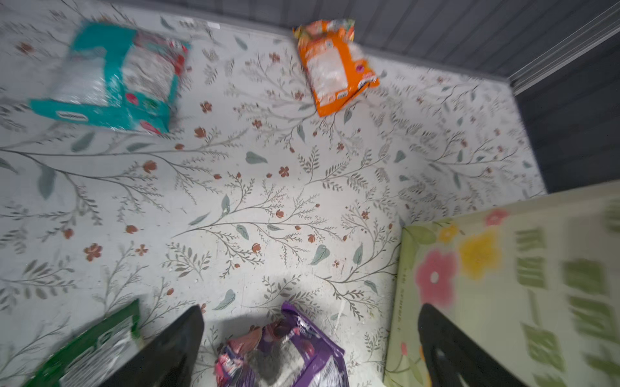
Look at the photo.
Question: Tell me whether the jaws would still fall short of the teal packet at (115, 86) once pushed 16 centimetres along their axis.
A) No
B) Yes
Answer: B

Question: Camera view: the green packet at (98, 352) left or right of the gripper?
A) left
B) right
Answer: A

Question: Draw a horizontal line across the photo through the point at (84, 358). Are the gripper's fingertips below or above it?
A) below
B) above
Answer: B

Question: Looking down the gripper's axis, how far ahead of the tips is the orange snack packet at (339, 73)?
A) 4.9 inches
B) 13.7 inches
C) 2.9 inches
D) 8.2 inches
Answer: B

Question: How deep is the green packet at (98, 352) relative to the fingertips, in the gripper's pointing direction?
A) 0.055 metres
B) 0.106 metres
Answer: A

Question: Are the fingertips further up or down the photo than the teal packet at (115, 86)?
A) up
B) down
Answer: B

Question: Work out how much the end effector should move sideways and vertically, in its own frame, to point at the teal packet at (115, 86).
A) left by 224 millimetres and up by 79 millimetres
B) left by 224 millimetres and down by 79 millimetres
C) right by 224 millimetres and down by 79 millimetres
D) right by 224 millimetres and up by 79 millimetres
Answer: A

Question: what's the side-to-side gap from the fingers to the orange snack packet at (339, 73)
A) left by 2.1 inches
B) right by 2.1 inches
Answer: B

